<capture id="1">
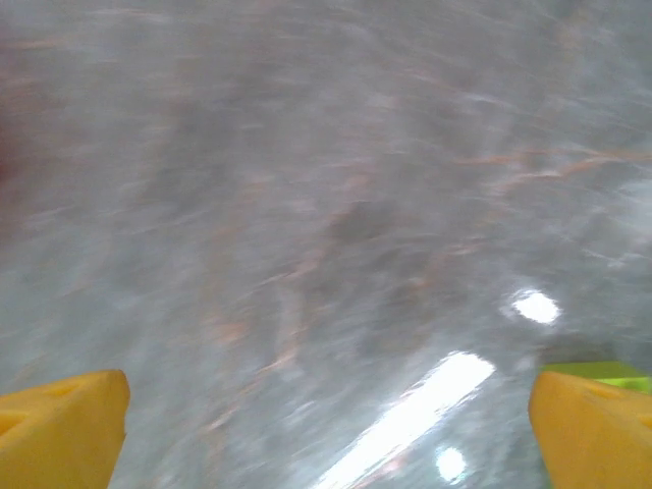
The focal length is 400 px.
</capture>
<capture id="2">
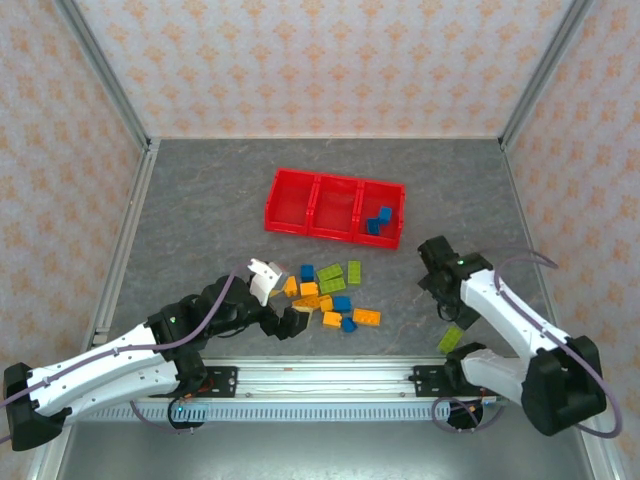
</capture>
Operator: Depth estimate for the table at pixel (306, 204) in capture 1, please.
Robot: 17.1 cm
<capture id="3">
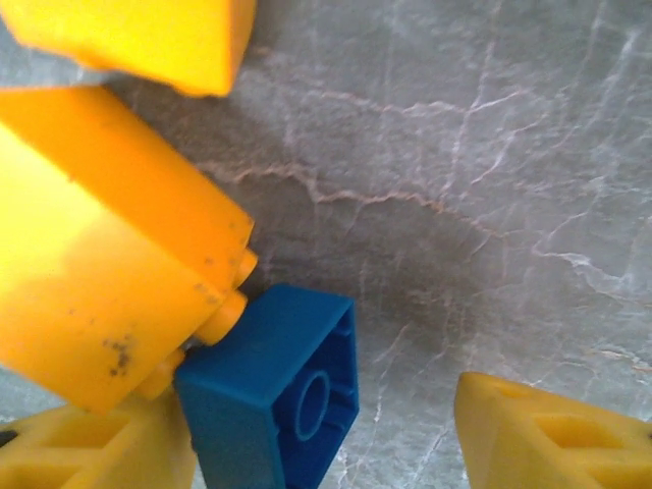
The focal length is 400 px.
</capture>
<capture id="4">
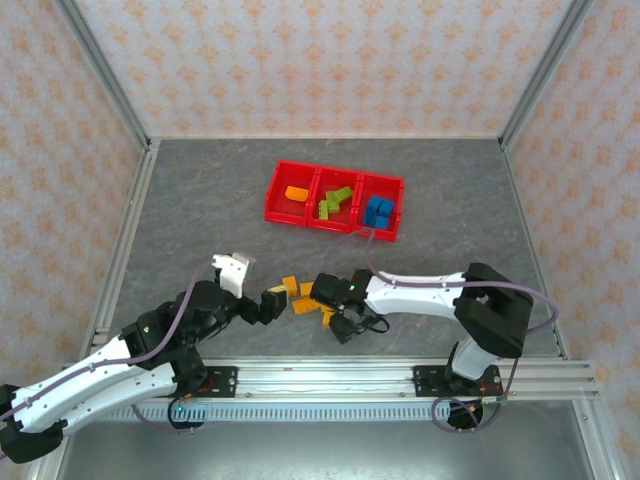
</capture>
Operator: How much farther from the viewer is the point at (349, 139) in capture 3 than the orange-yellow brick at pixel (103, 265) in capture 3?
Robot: 2.6 cm
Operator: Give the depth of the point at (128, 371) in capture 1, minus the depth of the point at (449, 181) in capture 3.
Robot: 9.9 cm
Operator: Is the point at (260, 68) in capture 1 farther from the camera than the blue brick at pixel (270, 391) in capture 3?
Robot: yep
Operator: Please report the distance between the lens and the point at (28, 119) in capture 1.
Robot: 18.1 cm
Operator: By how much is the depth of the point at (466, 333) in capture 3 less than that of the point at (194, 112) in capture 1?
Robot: 7.7 cm
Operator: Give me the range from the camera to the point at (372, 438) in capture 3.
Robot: 10.9 cm
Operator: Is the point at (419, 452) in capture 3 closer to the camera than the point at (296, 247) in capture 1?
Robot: yep
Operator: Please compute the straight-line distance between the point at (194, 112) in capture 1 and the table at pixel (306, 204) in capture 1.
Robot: 6.4 cm
